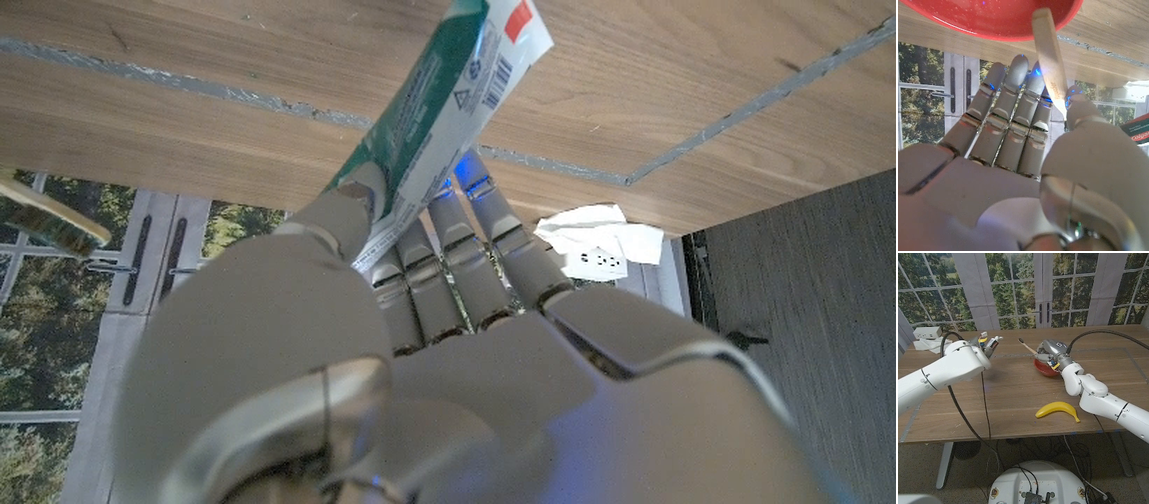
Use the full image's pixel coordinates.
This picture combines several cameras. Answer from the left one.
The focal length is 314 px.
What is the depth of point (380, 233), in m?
0.12
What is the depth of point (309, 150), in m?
0.35
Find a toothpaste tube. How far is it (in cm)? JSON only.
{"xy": [437, 104], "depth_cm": 9.8}
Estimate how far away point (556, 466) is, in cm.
5.1
